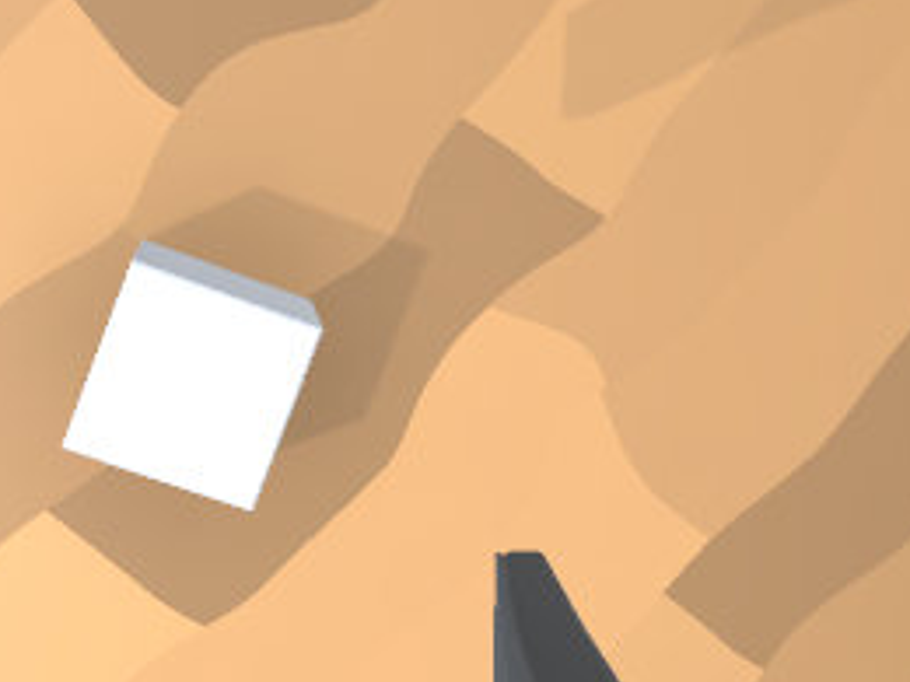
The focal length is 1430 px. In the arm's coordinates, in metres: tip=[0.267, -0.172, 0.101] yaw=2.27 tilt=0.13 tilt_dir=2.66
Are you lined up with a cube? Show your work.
Cube: pixel (194, 375)
Where the gripper would land: (167, 361)
Gap right in the picture ≈ 0.005 m
Gap up in the picture ≈ -0.003 m
Picture right, in the arm's axes = (cos(yaw), sin(yaw)) = (cos(2.27), sin(2.27)) = (-0.644, 0.765)
Picture up, in the arm's axes = (-sin(yaw), cos(yaw)) = (-0.765, -0.644)
Move = gap right × picture right + gap up × picture up = 0.005 × (-0.644, 0.765) + (-0.003) × (-0.765, -0.644) = (-0.001, 0.006) m
Goal = tip + move = (0.267, -0.172) + (-0.001, 0.006) = (0.266, -0.166) m
Distance to move = √((-0.001)² + 0.006²) = 0.006 m
Lined up (within 0.02 m)? 0.006 < 0.02, so yes
